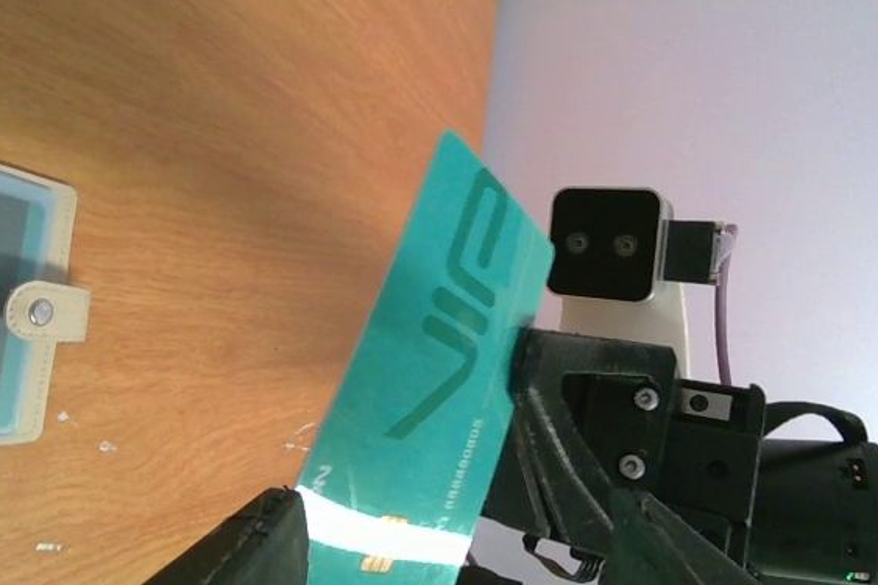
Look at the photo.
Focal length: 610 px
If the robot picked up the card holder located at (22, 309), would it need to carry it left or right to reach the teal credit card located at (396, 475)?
Right.
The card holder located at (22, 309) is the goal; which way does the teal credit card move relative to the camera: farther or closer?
Farther.
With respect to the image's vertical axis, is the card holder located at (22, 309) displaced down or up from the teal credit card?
Up.
